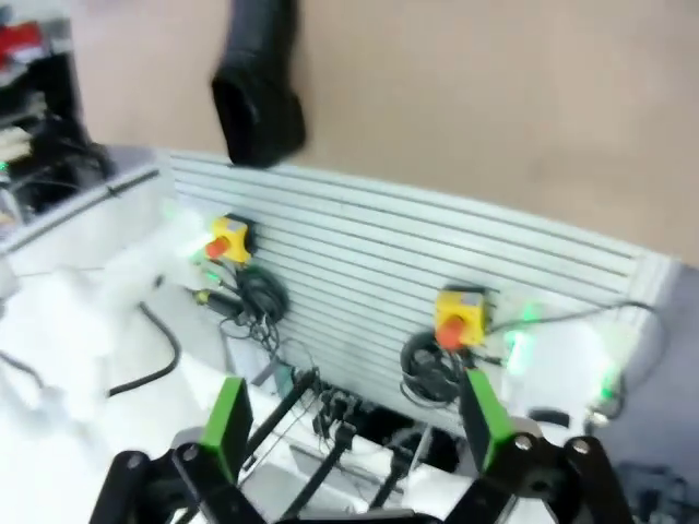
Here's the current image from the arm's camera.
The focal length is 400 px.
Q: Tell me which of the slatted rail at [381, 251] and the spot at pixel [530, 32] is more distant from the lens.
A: The slatted rail at [381, 251].
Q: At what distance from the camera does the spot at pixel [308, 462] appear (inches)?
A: 40.5in.
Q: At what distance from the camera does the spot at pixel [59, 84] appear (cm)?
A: 136.1cm.
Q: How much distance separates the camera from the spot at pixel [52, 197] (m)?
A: 2.566m.
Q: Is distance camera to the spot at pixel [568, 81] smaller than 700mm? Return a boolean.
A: True
